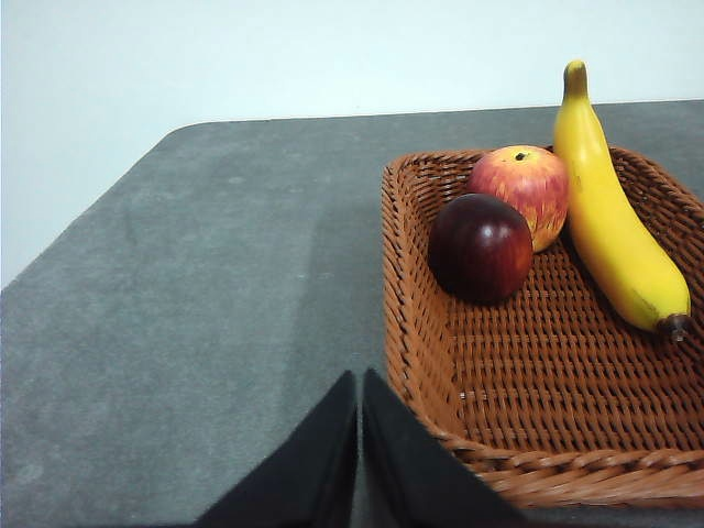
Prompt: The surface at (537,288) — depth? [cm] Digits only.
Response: 33.1

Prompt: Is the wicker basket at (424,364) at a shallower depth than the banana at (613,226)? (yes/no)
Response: Yes.

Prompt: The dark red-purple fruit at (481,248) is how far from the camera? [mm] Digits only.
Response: 289

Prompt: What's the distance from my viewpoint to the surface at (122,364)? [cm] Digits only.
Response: 30.0

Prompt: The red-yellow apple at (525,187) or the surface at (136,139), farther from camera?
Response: surface at (136,139)

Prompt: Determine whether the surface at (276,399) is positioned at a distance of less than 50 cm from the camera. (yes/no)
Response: Yes.

